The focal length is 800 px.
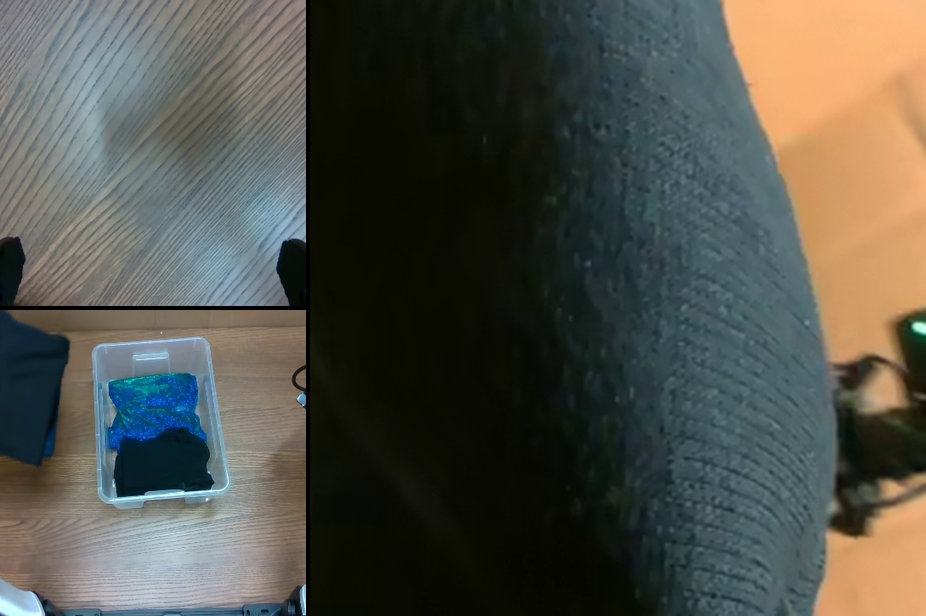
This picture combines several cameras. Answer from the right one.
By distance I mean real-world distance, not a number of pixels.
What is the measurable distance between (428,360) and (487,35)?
0.094ft

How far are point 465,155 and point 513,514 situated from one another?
3.1 centimetres

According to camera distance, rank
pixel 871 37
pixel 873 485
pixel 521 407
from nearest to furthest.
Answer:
1. pixel 521 407
2. pixel 873 485
3. pixel 871 37

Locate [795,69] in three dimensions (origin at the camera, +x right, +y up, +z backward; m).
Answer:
(0.217, 0.289, -0.965)

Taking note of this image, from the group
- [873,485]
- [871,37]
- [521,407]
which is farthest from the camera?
[871,37]

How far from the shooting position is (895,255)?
1.087m

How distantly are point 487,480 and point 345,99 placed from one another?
36mm

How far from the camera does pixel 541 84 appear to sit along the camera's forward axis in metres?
0.070

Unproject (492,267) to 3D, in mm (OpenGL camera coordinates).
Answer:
(-11, 3, -69)

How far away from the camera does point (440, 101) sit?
7.0cm

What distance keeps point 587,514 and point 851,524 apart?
639mm

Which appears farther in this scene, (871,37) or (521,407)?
(871,37)

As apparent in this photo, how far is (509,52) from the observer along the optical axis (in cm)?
7.0

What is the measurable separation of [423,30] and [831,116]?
113.7 centimetres

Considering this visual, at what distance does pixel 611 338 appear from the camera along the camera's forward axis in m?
0.068

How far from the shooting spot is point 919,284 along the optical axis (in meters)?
1.066

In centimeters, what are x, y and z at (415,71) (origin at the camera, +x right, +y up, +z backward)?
(-1.7, 2.0, -7.0)

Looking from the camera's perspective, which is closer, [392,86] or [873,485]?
[392,86]

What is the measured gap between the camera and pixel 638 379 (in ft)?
0.223

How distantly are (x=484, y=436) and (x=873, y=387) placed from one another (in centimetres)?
64.3

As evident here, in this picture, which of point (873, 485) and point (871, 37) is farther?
point (871, 37)

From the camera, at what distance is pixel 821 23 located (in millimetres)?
884

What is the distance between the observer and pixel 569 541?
0.066m
